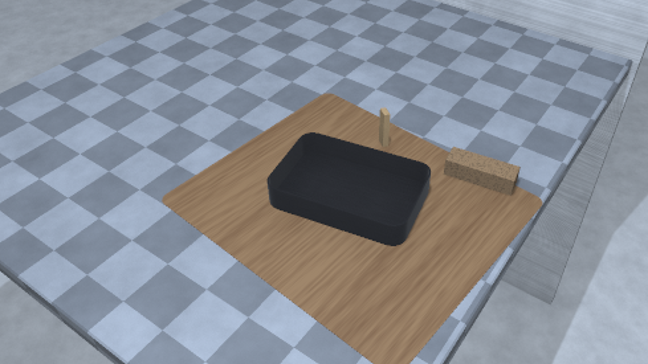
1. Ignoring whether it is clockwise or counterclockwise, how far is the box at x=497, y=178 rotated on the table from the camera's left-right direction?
29 degrees
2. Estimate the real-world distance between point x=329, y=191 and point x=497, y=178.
0.201 meters
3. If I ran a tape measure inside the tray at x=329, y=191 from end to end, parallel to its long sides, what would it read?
0.167 meters
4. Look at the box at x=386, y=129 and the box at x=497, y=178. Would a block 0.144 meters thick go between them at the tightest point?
no
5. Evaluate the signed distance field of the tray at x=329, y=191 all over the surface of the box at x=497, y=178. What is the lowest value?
0.031 meters
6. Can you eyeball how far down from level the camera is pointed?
43 degrees
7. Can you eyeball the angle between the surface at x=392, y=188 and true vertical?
90 degrees
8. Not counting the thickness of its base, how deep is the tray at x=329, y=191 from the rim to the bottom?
0.030 meters
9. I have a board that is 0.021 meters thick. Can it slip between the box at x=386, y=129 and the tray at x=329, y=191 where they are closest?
yes
